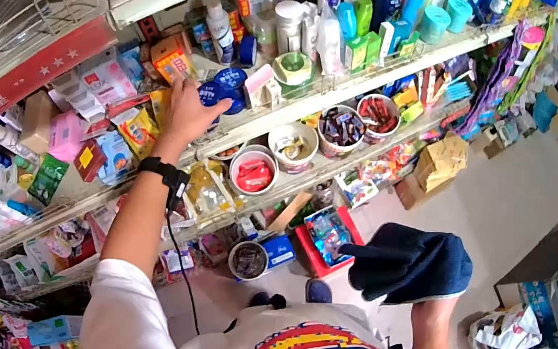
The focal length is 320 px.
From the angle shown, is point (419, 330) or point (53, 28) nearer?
point (53, 28)

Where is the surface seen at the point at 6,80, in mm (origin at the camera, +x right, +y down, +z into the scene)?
(-314, -105, 254)

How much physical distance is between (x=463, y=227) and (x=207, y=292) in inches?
56.82

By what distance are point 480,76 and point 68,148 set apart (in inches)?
59.83

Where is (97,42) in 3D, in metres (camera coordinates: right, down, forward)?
(-0.198, -0.144, 0.286)

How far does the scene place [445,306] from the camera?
0.360 meters

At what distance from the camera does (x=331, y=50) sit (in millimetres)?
591

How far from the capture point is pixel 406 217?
64.82 inches

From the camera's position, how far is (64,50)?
0.878 feet

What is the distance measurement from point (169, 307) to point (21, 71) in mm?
1359

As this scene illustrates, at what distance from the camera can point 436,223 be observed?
65.20 inches

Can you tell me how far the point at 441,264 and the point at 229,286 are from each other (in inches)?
50.77

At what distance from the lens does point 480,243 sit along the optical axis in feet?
5.219

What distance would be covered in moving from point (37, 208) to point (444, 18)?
1.096 meters

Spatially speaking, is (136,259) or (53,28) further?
(136,259)

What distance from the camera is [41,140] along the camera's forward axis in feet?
1.850

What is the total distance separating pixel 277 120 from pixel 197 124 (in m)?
0.218

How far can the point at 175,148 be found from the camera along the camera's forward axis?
0.486m

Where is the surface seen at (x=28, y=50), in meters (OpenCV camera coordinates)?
(-0.282, -0.137, 0.255)

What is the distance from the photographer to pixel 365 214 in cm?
164.3
